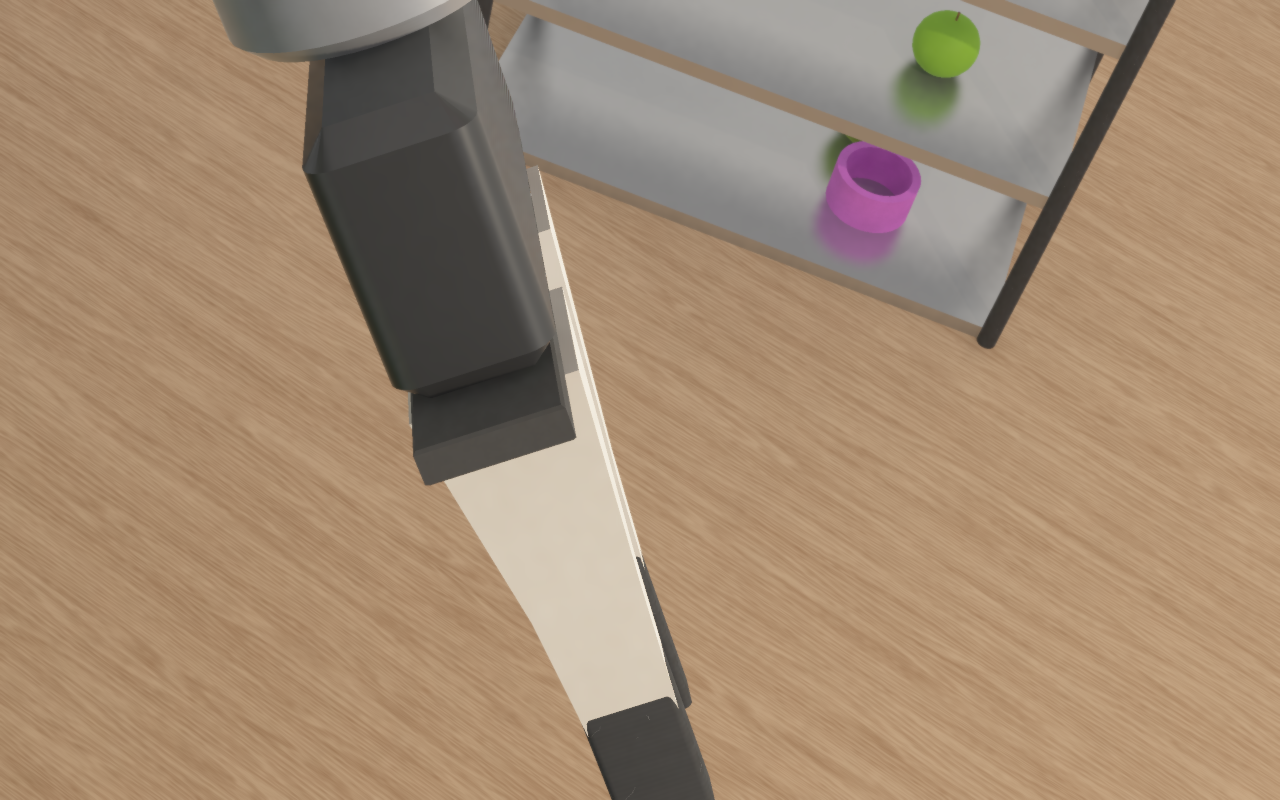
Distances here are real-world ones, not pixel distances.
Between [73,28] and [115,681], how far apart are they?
82.3 centimetres

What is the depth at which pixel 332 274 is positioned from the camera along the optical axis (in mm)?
2028

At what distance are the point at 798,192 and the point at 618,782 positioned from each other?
1895mm

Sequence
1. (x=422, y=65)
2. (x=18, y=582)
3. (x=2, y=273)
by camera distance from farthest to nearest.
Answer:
(x=2, y=273) > (x=18, y=582) > (x=422, y=65)

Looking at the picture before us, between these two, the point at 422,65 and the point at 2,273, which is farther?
the point at 2,273

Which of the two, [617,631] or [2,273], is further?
[2,273]

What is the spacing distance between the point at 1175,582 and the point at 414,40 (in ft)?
5.97

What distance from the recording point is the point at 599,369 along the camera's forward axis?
6.634 ft

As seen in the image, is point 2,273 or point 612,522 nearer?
point 612,522

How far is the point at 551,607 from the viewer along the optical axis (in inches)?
13.23

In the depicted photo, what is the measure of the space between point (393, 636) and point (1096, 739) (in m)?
0.66

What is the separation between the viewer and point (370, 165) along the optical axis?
266mm

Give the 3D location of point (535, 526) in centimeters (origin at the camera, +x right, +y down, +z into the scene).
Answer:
(-1.7, 2.0, 32.0)

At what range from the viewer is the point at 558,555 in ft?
1.07

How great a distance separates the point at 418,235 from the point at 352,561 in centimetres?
157.0

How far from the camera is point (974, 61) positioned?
206.1 centimetres

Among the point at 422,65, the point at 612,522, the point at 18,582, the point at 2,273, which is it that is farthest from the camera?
the point at 2,273

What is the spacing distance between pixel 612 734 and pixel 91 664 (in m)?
1.43

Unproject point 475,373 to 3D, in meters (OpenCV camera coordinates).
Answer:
(-0.023, -0.004, 0.284)

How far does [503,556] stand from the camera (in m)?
0.32

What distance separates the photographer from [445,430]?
28.0 cm

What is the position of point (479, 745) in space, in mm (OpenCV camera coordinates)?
(-138, 298, 1723)

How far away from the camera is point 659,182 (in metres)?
2.19
